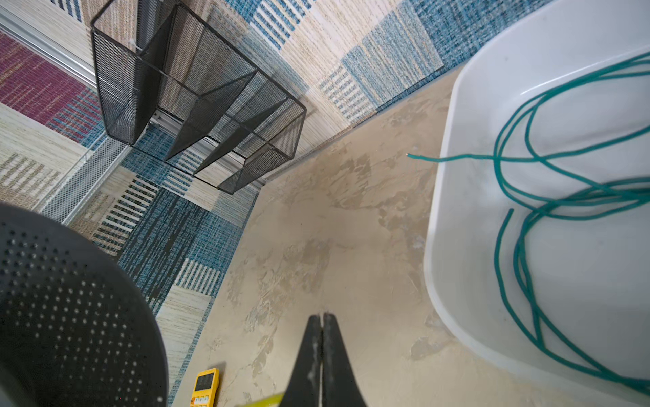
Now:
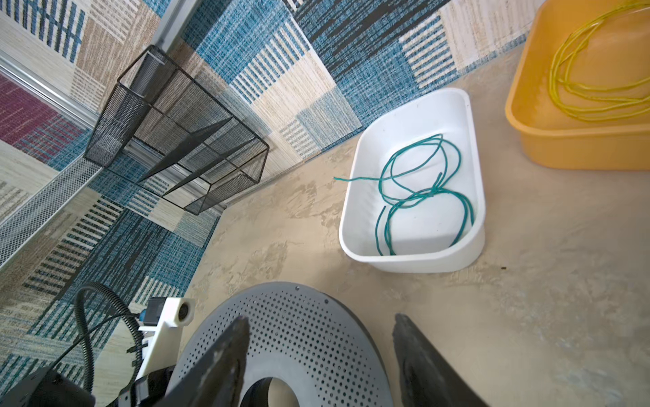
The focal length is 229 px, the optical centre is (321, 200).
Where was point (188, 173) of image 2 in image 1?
[220, 147]
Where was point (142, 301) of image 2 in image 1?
[183, 283]
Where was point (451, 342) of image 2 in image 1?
out of view
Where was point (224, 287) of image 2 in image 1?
[258, 284]
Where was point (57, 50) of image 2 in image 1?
[62, 7]
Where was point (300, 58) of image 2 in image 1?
out of view
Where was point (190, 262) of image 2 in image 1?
[230, 243]
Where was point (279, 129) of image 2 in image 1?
[319, 84]
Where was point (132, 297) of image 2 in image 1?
[174, 280]
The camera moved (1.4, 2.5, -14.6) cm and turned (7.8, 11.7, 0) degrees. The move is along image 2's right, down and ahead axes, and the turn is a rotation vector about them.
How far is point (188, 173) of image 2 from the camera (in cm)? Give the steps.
Same point in image 1: (220, 147)
Lens distortion: small
With the camera's turn undone = (220, 147) rotated by (-7.8, -11.7, 0) degrees = (161, 175)
Disparity in x = 161 - 188 = -27 px
Pixels from centre = 161 - 321 = -160 px
Depth = (focal length × move right - pixels from centre × move ahead) / disparity = (229 × 1.4 - (-160) × (-14.6)) / (-27) = (320.6 - 2336) / (-27) = -2015.4 / (-27) = 74.6 cm
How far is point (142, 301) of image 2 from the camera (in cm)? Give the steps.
Same point in image 1: (183, 283)
Lens distortion: small, but non-square pixels can throw off triangulation
Depth by eye ≈ 65.9 cm
